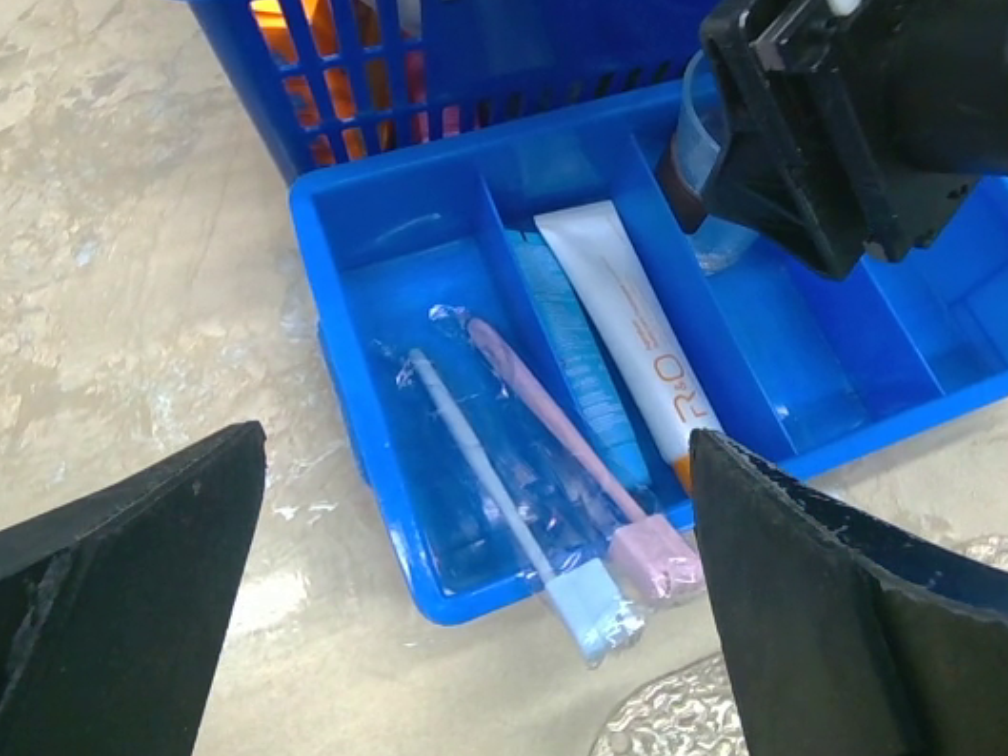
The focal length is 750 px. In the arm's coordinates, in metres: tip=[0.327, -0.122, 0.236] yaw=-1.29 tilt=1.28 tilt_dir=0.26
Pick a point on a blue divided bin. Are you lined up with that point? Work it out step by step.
Blue divided bin: at (822, 372)
Where the gripper would land if it went straight down: (459, 574)
Offset right in the image: about 0.194 m
Offset up in the image: about 0.105 m
Image right, in the arm's axes = (cos(yaw), sin(yaw)) = (cos(-1.29), sin(-1.29)) = (0.277, -0.961)
Image up, in the arm's axes = (-sin(yaw), cos(yaw)) = (0.961, 0.277)
Move = offset right * image right + offset up * image up = 0.194 * (0.277, -0.961) + 0.105 * (0.961, 0.277) = (0.155, -0.157) m
Goal = tip + move = (0.327, -0.122) + (0.155, -0.157) = (0.482, -0.279) m
Distance to move = sqrt(0.155^2 + (-0.157)^2) = 0.221 m
Lined up (within 0.02 m)? 0.221 >= 0.02, so no
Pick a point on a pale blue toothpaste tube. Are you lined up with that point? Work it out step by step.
Pale blue toothpaste tube: at (564, 320)
Where the gripper would land if it went straight down: (459, 574)
Offset right in the image: about 0.049 m
Offset up in the image: about 0.120 m
Image right, in the arm's axes = (cos(yaw), sin(yaw)) = (cos(-1.29), sin(-1.29)) = (0.277, -0.961)
Image up, in the arm's axes = (-sin(yaw), cos(yaw)) = (0.961, 0.277)
Move = offset right * image right + offset up * image up = 0.049 * (0.277, -0.961) + 0.120 * (0.961, 0.277) = (0.129, -0.014) m
Goal = tip + move = (0.327, -0.122) + (0.129, -0.014) = (0.456, -0.136) m
Distance to move = sqrt(0.129^2 + (-0.014)^2) = 0.130 m
Lined up (within 0.02 m)? 0.130 >= 0.02, so no
